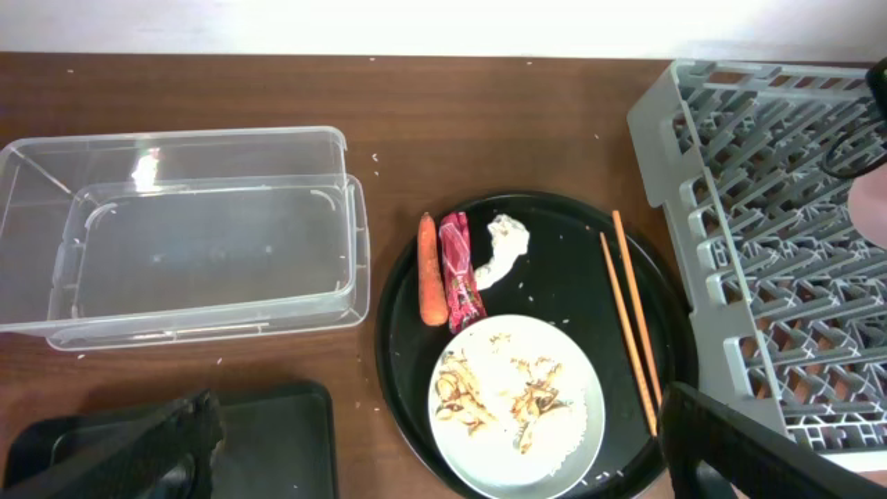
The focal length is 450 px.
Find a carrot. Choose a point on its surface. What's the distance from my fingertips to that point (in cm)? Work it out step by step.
Where the fingertips would meet: pixel (440, 410), depth ≈ 9.5 cm
Carrot: pixel (433, 300), depth ≈ 48.9 cm
Forward = object depth - fingertip depth = 48.9 - 9.5 = 39.4 cm
Right of the fingertips ≈ -1.2 cm
Down from the fingertips ≈ 2.0 cm
Total distance = sqrt(forward^2 + right^2 + down^2) = sqrt(39.4^2 + (-1.2)^2 + 2.0^2) = 39.5 cm
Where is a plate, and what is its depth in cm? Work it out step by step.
Location: (506, 473)
Edges: (428, 406), (603, 406)
Size in pixels = 603 - 428 = 175 px
Actual size ≈ 18.7 cm
Distance from the camera = focal length * actual size / size in pixels = 450 * 18.7 / 175 = 48.1 cm
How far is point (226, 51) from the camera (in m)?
0.622
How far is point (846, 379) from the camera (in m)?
0.529
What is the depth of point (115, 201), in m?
0.515
